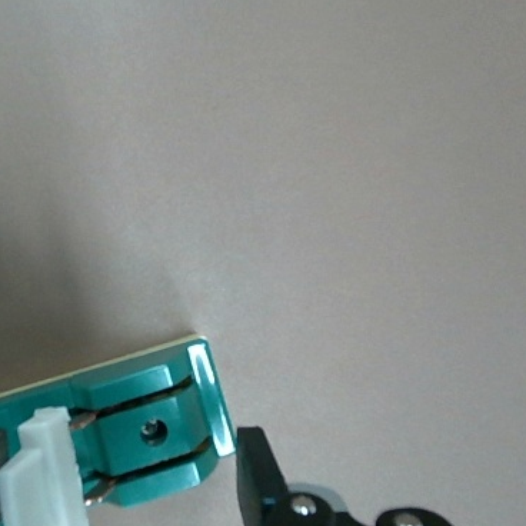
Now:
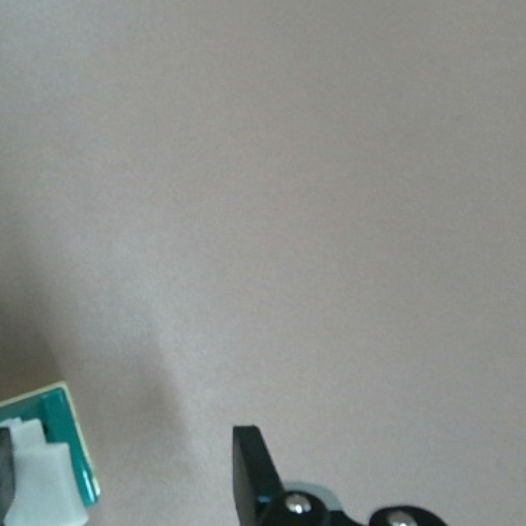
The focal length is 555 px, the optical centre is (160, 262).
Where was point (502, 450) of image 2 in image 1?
out of view
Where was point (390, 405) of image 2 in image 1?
[519, 372]
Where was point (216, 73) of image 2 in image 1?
[350, 28]
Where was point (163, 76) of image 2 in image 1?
[297, 31]
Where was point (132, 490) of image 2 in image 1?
hidden
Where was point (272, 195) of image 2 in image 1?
[404, 154]
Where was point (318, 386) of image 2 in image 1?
[446, 350]
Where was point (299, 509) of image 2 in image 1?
on the gripper
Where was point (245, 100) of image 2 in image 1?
[379, 57]
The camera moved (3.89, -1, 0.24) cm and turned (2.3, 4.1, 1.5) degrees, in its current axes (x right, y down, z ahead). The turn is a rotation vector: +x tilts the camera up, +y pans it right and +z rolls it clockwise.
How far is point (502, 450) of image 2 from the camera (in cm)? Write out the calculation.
Same point in image 1: out of view, so can't triangulate
Depth by eye ≈ 25.8 cm
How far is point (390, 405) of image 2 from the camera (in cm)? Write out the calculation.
Same point in image 1: (519, 372)
Lens distortion: small
With the camera's turn undone = (519, 372) rotated by (-2.3, -4.1, -1.5) degrees = (471, 382)
Parallax in x = 471 - 390 = 81 px
Pixels from centre = 471 - 160 = 311 px
Depth = (focal length * move right - pixels from centre * move ahead) / parallax = (555 * 3.89 - 311 * 0.24) / 81 = (2158.95 - 74.64) / 81 = 2084.31 / 81 = 25.7 cm
